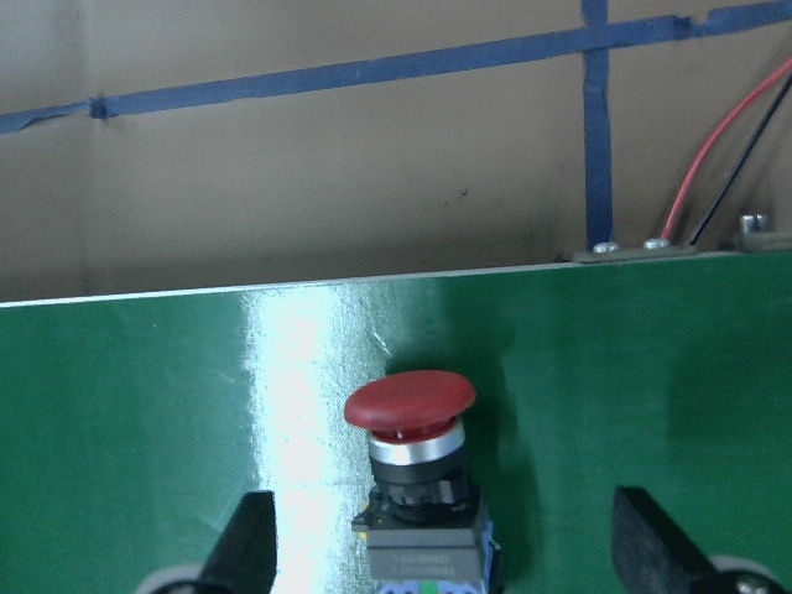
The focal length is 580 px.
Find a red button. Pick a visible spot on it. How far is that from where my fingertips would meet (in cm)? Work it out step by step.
Where the fingertips would meet: pixel (440, 504), depth ≈ 16.0 cm
Red button: pixel (418, 402), depth ≈ 16.7 cm
Forward = object depth - fingertip depth = 16.7 - 16.0 = 0.7 cm
Right of the fingertips ≈ -0.6 cm
Down from the fingertips ≈ -2.7 cm
Distance = √(forward² + right² + down²) = √(0.7² + (-0.6)² + (-2.7)²) = 2.9 cm
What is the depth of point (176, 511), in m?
0.22
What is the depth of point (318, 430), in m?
0.20
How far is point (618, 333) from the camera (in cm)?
17.4
